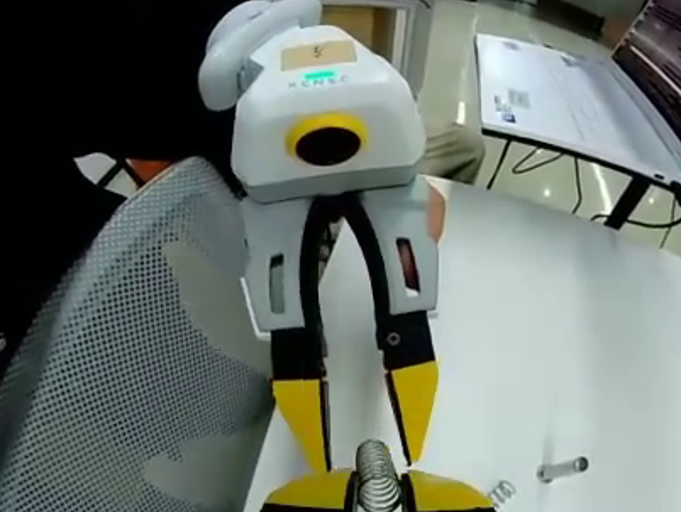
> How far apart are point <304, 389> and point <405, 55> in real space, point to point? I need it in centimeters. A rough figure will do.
Close to 210 cm.
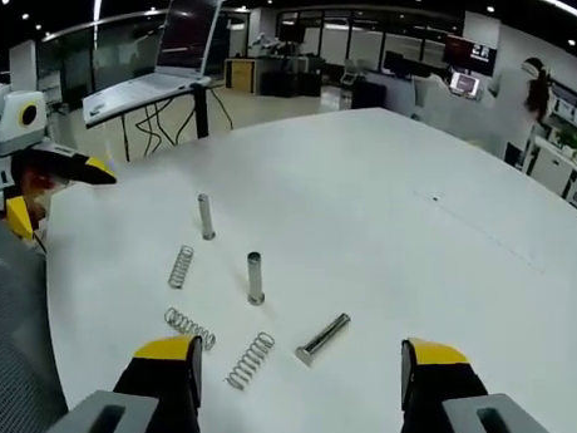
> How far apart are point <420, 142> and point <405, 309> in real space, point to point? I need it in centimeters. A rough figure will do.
Close to 63 cm.
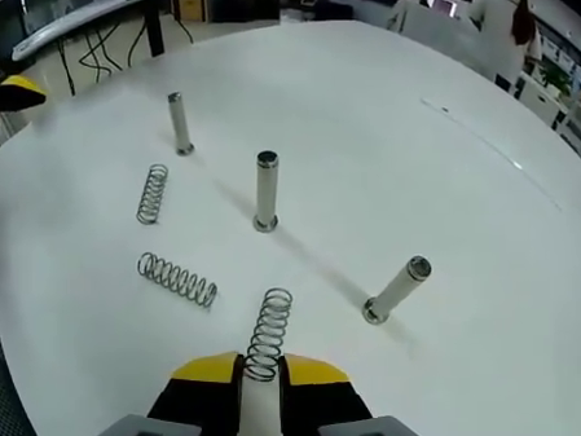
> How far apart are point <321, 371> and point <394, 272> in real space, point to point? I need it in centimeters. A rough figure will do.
Close to 11 cm.
